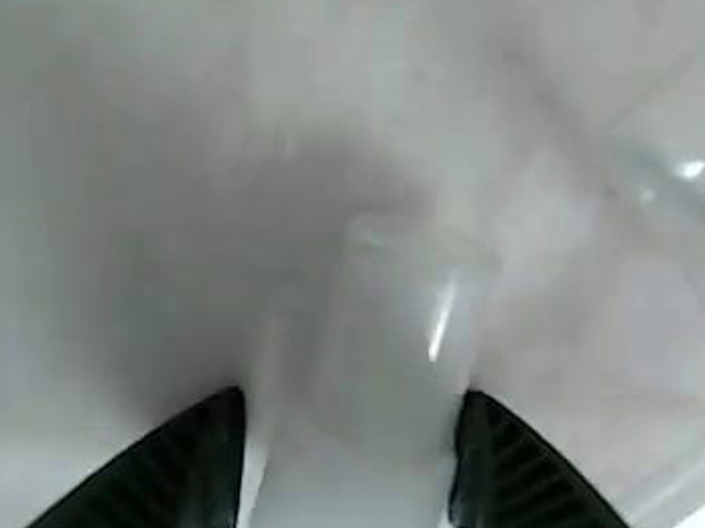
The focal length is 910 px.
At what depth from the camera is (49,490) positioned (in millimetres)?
140

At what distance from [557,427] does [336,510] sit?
0.038 m

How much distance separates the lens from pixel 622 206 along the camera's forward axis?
134 mm

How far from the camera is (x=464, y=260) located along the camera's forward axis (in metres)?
0.130

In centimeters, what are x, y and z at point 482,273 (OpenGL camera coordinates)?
(1.9, -0.1, -13.1)

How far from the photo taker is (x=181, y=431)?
12.3cm

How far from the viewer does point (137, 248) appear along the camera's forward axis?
0.420 ft

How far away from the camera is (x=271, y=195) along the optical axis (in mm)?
128

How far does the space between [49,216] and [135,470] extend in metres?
0.037

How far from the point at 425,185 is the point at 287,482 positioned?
0.160 feet

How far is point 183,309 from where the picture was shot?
0.132 meters

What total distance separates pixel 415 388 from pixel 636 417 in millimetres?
39

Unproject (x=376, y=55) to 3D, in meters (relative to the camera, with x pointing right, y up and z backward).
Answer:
(0.003, 0.027, -0.123)

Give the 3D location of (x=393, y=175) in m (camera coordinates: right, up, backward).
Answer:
(0.006, 0.012, -0.129)

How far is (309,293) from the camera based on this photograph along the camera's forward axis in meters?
0.133

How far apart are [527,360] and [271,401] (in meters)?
0.040

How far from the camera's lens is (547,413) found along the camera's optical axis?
144 mm

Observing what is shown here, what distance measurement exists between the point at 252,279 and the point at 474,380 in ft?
0.126
